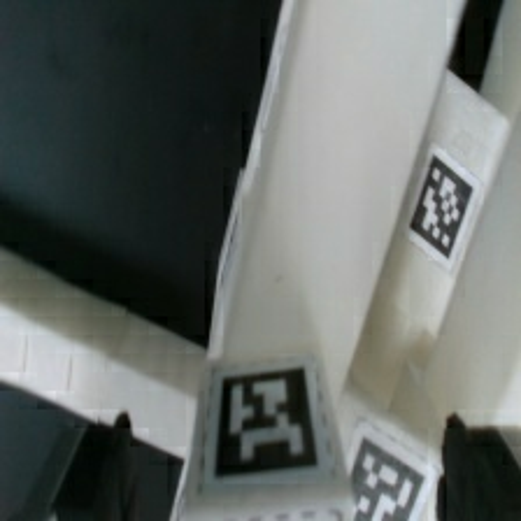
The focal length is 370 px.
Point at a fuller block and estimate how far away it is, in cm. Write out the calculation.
Location: (266, 445)
Endpoints: (194, 438), (338, 438)
Size in the image = 338 − 194 = 144 px
True size ≈ 2.8 cm
Depth = focal length × true size ÷ size in the image = 370 × 2.8 ÷ 144 = 7.2 cm
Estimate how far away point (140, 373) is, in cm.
17.6
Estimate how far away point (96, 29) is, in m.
0.172
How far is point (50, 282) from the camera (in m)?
0.189
